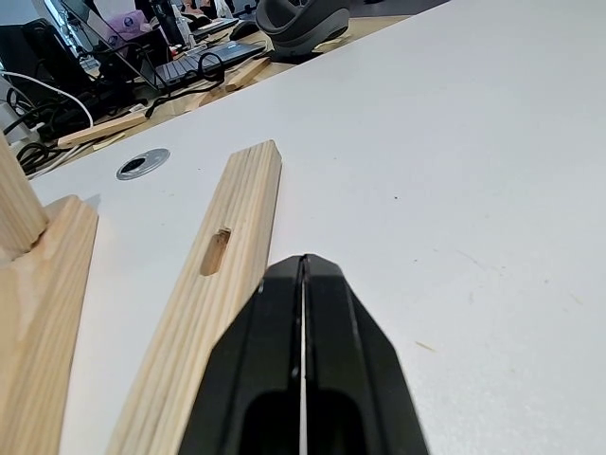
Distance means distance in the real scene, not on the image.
The distance separating the point at [499, 225] and the point at [510, 191] is roughly 0.026 m.
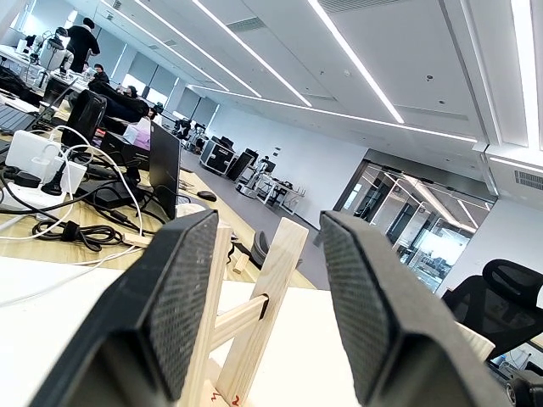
The distance separating the point at [223, 317] and the point at [63, 328] is roughly 0.212 m.
